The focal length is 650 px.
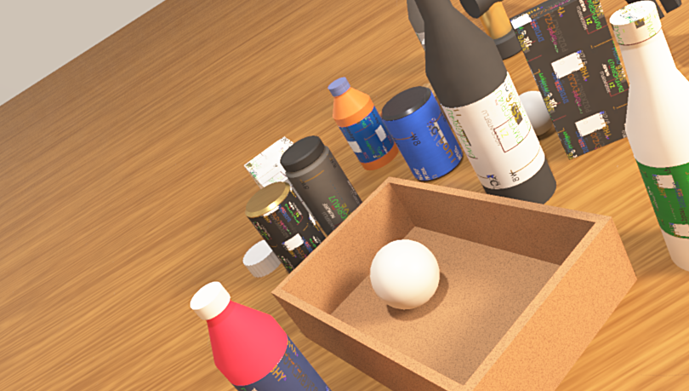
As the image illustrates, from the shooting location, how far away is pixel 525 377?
0.50 metres

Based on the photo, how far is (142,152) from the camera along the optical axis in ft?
5.71

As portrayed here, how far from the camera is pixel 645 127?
0.48m

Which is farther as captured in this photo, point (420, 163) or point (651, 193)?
point (420, 163)

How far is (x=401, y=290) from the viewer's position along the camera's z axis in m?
0.64

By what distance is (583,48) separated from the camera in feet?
2.24

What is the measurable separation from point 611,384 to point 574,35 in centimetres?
35.9

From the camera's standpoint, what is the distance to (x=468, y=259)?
0.70 m

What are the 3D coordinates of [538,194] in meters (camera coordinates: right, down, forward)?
(0.213, -0.001, 0.709)

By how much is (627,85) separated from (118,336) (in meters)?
0.78

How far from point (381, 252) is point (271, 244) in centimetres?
18.8

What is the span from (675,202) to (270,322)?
34.1cm

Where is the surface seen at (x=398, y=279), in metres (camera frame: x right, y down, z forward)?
(0.054, 0.084, 0.642)

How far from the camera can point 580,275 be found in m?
0.52

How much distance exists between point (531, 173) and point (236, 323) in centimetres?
35.8

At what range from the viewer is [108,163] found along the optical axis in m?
1.84

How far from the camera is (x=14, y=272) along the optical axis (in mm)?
1485

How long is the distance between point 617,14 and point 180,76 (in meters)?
2.01

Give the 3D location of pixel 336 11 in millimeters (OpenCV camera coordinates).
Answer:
(-24, -537, 1884)

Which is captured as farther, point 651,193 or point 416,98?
point 416,98
